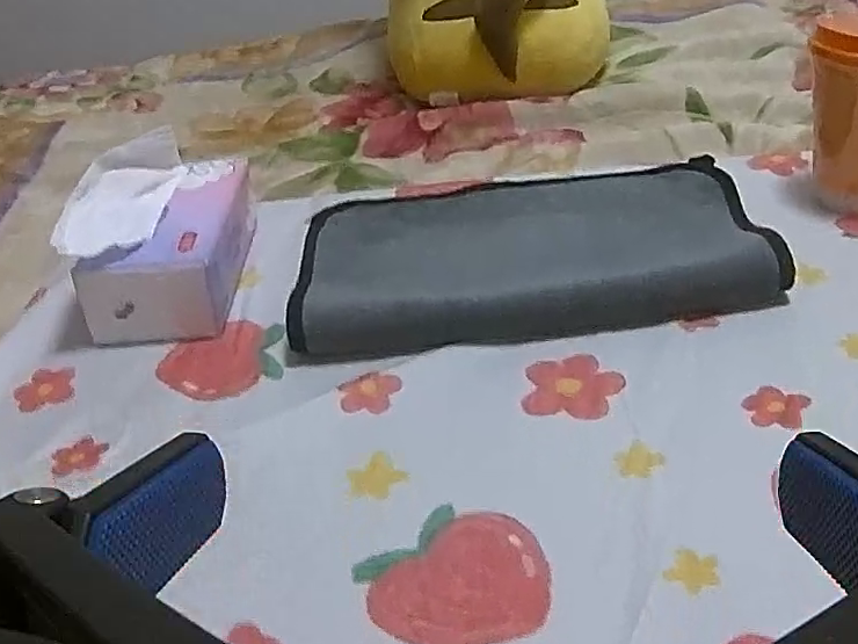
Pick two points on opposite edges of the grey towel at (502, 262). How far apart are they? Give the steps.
Actual size ≈ 29.9 cm
Edges: (294, 289), (769, 229)
Size in pixels = √((769 − 294)² + (289 − 229)²) = 479 px
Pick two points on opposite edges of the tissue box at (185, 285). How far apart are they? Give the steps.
Actual size ≈ 7.5 cm
Edges: (156, 226), (210, 336)
Size in pixels = √((210 − 156)² + (336 − 226)²) = 123 px
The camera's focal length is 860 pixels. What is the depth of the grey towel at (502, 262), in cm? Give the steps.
Distance from the camera = focal length × actual size / size in pixels = 860 × 29.9 / 479 = 53.7 cm
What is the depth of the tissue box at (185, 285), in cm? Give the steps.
Distance from the camera = focal length × actual size / size in pixels = 860 × 7.5 / 123 = 52.4 cm
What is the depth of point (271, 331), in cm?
51.4
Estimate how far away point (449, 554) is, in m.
0.357
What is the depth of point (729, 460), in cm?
39.6
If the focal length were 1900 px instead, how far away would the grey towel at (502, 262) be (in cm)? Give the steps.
Distance from the camera = focal length × actual size / size in pixels = 1900 × 29.9 / 479 = 118.6 cm
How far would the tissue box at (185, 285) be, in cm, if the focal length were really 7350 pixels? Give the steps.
Distance from the camera = focal length × actual size / size in pixels = 7350 × 7.5 / 123 = 448.2 cm
